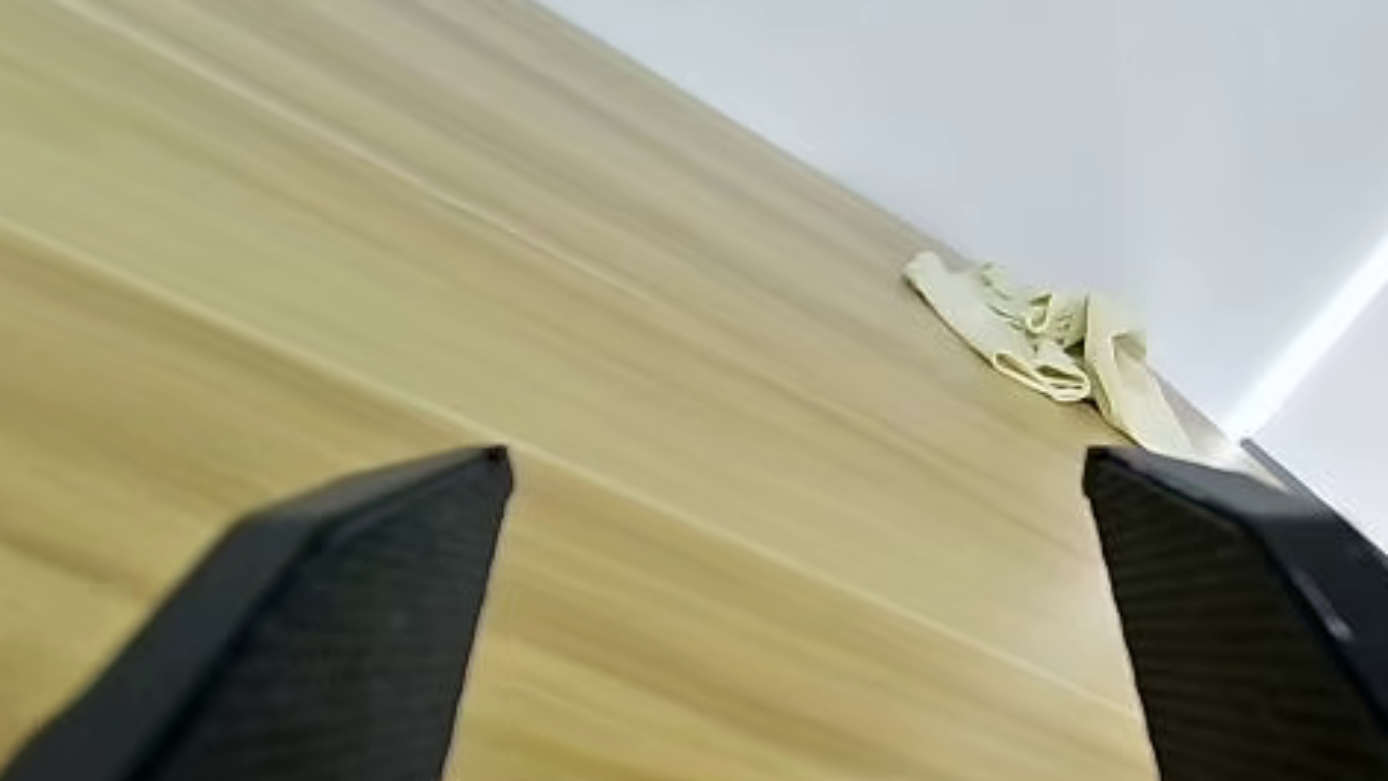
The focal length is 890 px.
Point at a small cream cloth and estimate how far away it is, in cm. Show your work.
Position in the image: (1068, 346)
Edges: (912, 263), (1159, 389)
Apparent size = sqrt((1159 - 912)**2 + (389 - 263)**2) = 277 px
True size ~ 18.6 cm
Distance = focal length * true size / apparent size = 890 * 18.6 / 277 = 59.8 cm
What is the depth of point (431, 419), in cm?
19.2
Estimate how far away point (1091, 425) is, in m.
0.544
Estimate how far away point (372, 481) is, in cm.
7.9
